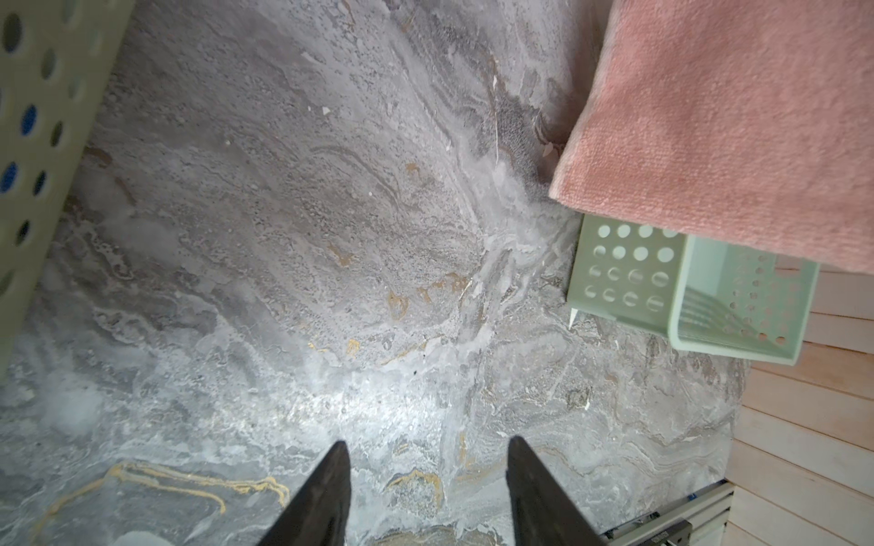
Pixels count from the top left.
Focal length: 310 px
Q: In your own frame, how far and which ways do you need to move to touch the pink towel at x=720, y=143? In cm, please.
A: 16.1 right, 7.6 up, 11.7 forward
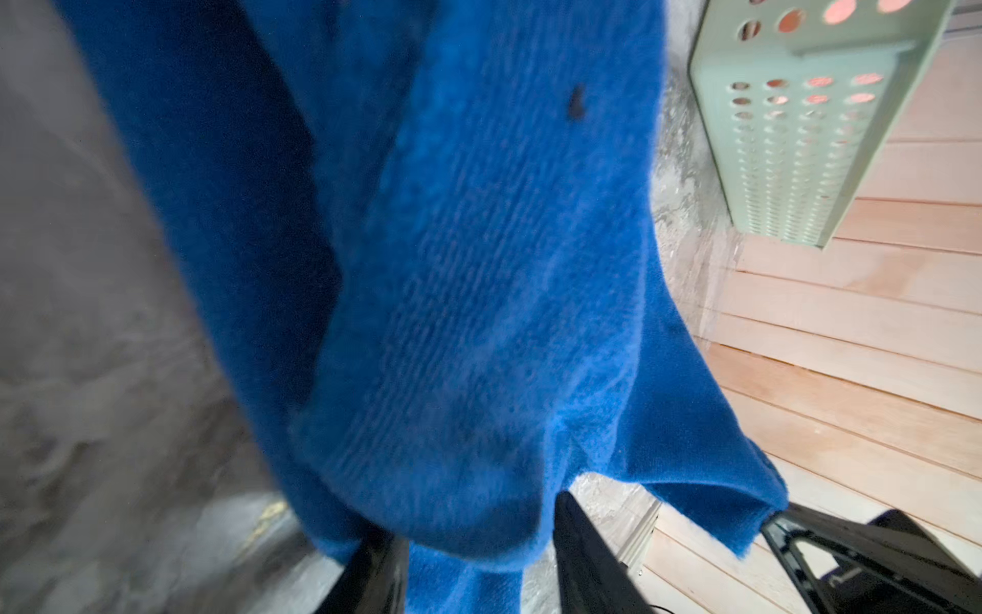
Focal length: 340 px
Q: In your own frame, how far and which ways do you need to move to touch the larger pale green basket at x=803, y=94? In cm, please.
A: 15.4 right, 10.2 up, 12.5 forward
